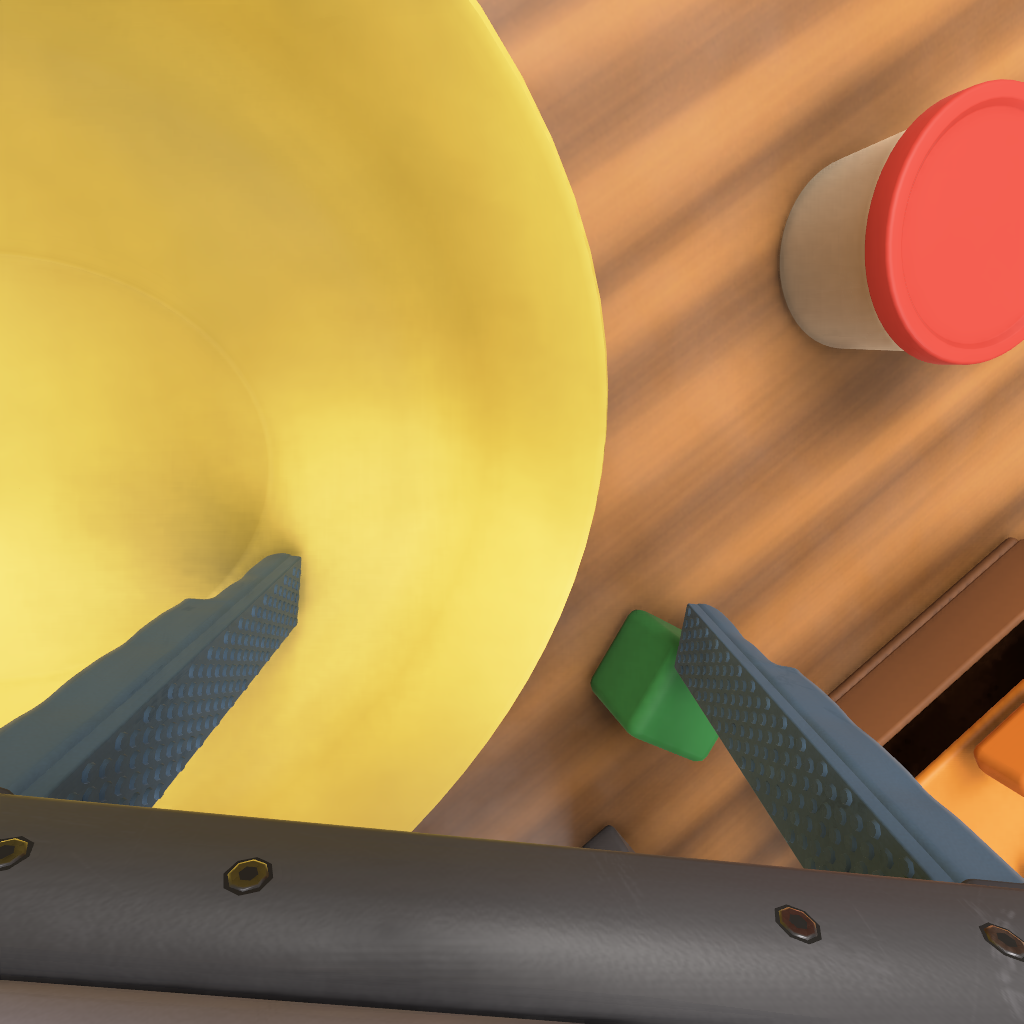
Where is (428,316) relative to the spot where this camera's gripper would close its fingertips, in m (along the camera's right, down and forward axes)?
(-0.017, -0.089, -0.033)

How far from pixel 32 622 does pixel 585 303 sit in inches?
6.62

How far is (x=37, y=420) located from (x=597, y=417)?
0.139 meters

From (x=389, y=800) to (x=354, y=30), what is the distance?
205 mm

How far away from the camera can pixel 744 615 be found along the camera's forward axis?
0.898ft

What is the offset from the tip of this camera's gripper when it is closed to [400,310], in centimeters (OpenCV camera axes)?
(-2.5, -9.1, -3.4)

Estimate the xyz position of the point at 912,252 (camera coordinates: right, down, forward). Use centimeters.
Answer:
(12.5, -8.1, 19.0)

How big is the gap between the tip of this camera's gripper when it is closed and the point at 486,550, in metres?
0.021

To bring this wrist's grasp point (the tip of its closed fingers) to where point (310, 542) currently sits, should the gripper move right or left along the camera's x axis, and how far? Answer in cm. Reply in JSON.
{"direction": "left", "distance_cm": 6.0}

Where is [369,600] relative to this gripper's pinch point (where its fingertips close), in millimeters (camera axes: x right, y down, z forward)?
(-44, -3, 10)

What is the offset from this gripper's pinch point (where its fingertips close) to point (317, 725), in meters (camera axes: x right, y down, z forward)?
(-0.062, 0.041, 0.008)

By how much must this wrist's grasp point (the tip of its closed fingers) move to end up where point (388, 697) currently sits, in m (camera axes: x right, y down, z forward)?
(-0.037, 0.031, 0.010)

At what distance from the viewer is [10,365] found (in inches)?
5.43

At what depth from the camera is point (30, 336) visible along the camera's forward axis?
13.8 centimetres

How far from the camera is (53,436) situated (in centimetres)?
14.9

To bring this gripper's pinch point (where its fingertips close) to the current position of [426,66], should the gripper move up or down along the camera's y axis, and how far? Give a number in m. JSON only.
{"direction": "up", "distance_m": 0.116}

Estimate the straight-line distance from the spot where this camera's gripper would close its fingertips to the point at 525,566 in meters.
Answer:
0.020

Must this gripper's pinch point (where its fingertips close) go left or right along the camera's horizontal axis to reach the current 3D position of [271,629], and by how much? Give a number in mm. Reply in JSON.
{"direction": "left", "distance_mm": 62}

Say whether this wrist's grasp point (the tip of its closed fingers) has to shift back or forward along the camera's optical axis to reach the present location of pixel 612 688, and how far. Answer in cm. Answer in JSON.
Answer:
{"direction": "forward", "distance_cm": 3.3}

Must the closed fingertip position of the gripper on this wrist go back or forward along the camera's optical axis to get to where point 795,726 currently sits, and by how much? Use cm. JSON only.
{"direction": "back", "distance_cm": 7.2}
